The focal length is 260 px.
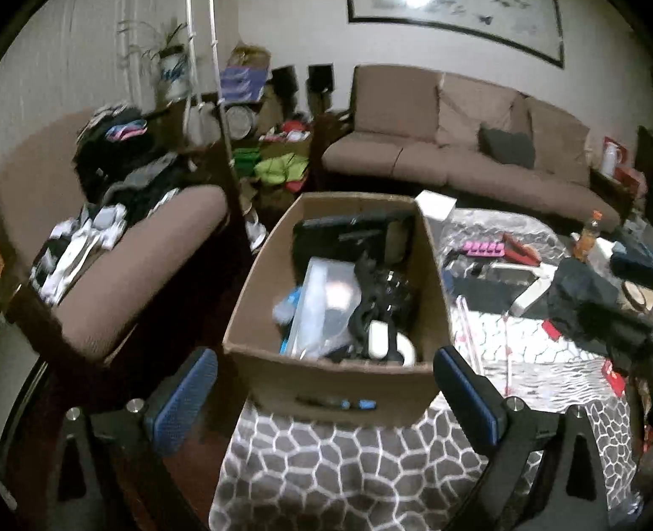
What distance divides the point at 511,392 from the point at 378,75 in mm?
1830

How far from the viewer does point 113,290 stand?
1.565ft

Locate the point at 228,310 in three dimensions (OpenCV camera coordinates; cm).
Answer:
(-39.2, 17.6, 98.1)

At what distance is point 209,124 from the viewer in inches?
55.63

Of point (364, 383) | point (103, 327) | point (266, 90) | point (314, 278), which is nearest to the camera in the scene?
point (364, 383)

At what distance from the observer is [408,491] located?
195 mm

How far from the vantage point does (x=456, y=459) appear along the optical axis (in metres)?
0.215

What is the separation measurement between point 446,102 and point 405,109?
11.00 inches

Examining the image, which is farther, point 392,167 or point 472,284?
point 392,167

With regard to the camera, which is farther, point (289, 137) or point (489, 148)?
point (289, 137)

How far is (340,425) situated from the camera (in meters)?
0.269

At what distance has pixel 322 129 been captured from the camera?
1195 mm

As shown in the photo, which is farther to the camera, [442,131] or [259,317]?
[442,131]

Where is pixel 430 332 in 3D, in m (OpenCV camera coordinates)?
(0.109, 0.069, 0.253)

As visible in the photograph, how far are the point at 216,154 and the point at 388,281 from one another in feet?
2.526

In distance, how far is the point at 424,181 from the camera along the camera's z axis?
3.677 feet

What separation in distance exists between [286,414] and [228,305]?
0.803m

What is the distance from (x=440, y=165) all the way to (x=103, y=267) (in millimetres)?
1364

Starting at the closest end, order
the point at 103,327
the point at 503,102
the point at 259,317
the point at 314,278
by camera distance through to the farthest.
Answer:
the point at 259,317
the point at 314,278
the point at 103,327
the point at 503,102

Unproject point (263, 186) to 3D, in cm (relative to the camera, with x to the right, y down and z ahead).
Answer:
(-38.1, -48.6, 152.2)

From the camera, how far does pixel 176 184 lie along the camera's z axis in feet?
2.641

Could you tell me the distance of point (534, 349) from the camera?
316 mm

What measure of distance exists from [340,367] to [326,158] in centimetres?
120.3
